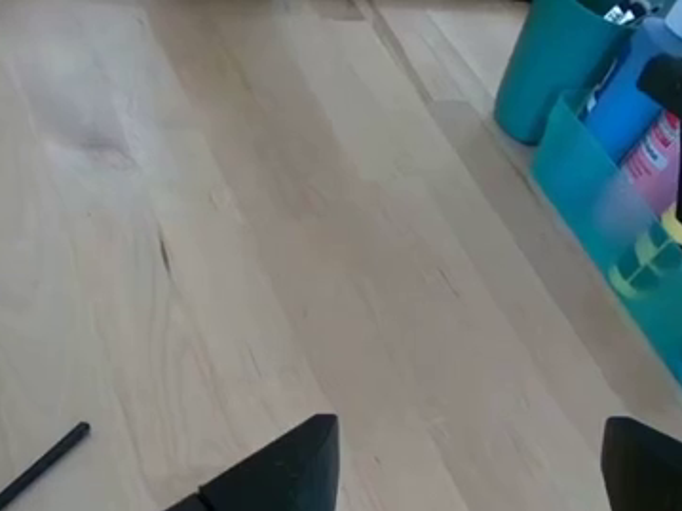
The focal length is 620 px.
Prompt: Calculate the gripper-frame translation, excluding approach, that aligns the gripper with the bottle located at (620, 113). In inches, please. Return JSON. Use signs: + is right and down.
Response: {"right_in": 5.1, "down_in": -2.1}

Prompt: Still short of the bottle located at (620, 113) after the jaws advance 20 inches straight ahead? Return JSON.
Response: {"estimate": false}

